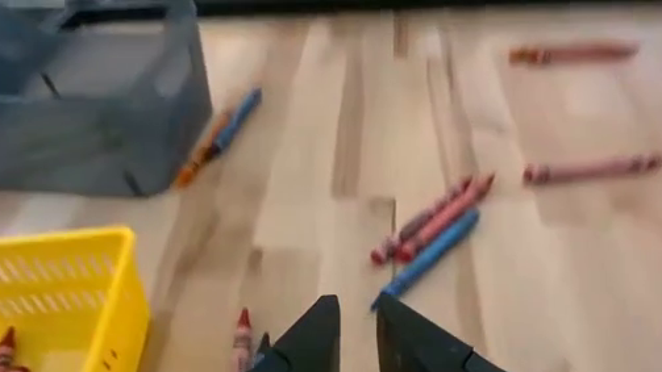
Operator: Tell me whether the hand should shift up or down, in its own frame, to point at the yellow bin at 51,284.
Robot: Move the gripper down.
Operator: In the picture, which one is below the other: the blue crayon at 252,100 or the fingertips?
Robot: The fingertips appear below the blue crayon at 252,100 in the picture.
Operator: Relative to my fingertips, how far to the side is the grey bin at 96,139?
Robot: For the grey bin at 96,139: 148 millimeters left.
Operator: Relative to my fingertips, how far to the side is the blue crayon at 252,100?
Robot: For the blue crayon at 252,100: 69 millimeters left.
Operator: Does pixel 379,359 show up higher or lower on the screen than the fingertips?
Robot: In the camera image, pixel 379,359 appears lower than the fingertips.
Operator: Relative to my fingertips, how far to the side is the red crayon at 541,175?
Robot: For the red crayon at 541,175: 133 millimeters right.
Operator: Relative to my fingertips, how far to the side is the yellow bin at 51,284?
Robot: For the yellow bin at 51,284: 149 millimeters left.
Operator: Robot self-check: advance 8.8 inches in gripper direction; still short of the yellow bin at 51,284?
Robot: No.
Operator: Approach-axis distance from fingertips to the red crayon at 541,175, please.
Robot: 178 millimeters or so.
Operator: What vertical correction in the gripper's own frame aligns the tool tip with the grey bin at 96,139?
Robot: Shift 25 millimeters up.
